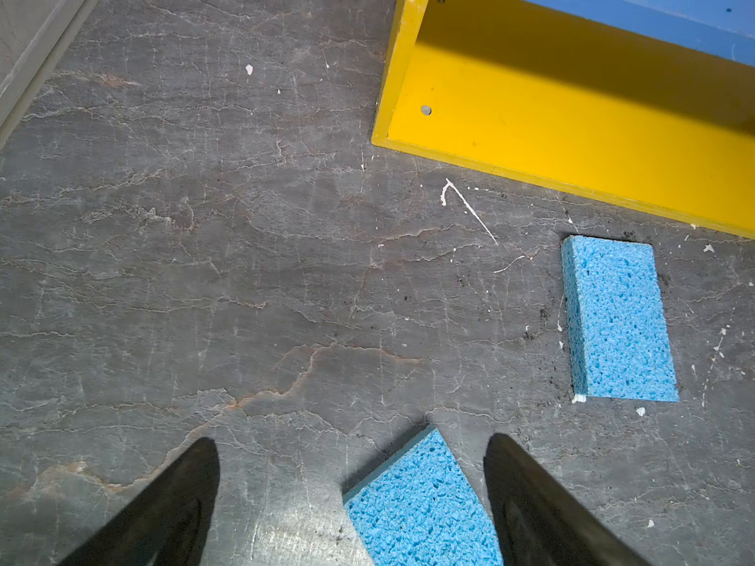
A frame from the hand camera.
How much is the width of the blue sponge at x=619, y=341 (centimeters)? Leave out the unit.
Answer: 7.9
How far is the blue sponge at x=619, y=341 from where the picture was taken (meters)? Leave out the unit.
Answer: 0.255
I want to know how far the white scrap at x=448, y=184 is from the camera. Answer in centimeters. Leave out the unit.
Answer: 28.7
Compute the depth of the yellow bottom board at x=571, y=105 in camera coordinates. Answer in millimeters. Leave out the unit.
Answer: 308
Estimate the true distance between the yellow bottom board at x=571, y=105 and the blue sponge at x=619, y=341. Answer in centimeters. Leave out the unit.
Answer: 20.6
